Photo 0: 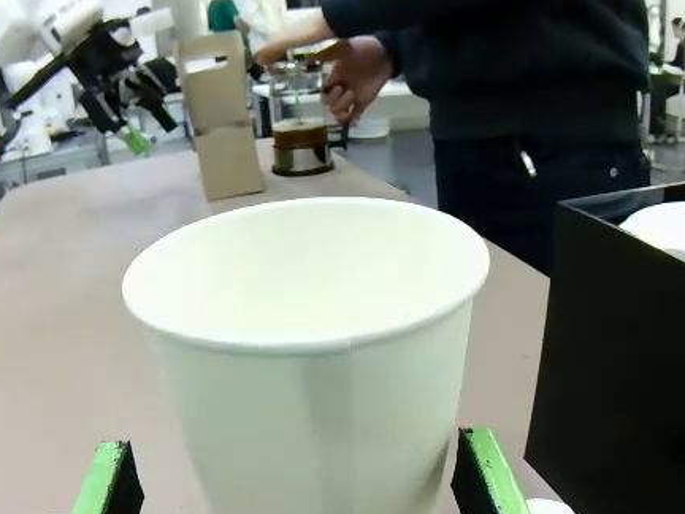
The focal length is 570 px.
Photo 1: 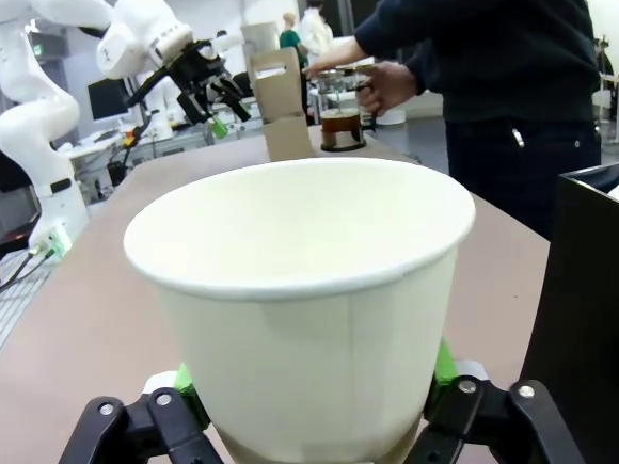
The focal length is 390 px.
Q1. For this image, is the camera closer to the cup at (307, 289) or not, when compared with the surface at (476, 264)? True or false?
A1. true

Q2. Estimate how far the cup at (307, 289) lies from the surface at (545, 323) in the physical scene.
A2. about 0.177 m

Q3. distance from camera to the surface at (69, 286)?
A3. about 0.426 m

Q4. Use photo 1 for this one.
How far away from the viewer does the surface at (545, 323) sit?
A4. about 0.180 m

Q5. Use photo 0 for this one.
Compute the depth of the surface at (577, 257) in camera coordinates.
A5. about 0.232 m

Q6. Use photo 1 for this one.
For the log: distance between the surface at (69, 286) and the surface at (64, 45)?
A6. about 6.938 m

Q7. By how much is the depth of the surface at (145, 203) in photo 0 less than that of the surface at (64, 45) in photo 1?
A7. 4.375 m

